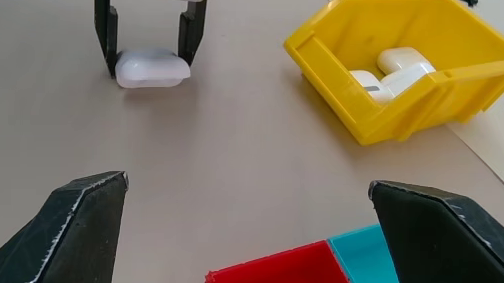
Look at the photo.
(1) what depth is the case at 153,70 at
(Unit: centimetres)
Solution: Approx. 30.4 centimetres
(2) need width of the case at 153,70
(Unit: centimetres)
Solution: Approx. 3.0 centimetres
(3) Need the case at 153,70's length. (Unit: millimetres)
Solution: Approx. 58 millimetres
